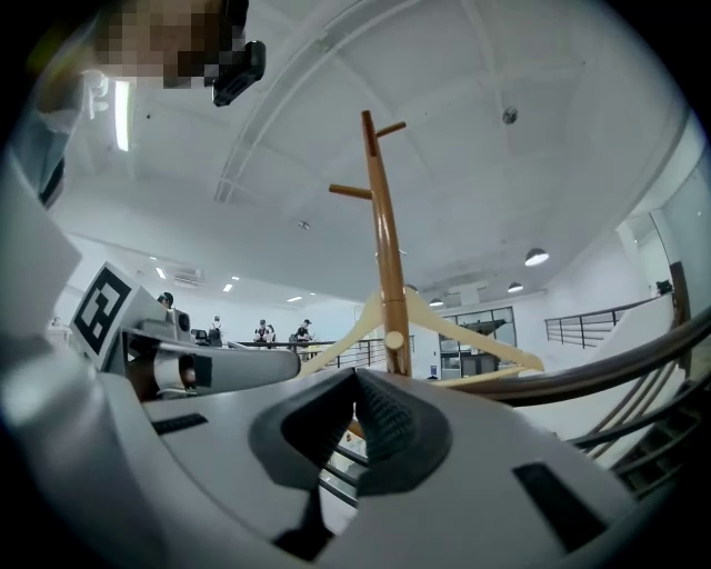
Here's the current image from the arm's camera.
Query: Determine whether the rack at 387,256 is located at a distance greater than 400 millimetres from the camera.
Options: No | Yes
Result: No
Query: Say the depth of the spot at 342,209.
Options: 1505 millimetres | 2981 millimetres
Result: 2981 millimetres
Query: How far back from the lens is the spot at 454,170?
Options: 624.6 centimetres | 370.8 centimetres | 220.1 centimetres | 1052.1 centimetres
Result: 220.1 centimetres
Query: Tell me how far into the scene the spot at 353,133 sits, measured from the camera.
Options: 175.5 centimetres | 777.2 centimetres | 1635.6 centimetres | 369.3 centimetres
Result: 175.5 centimetres
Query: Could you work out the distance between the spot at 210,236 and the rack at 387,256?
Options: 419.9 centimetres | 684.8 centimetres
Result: 419.9 centimetres
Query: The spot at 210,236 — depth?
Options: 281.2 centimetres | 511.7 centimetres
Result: 281.2 centimetres
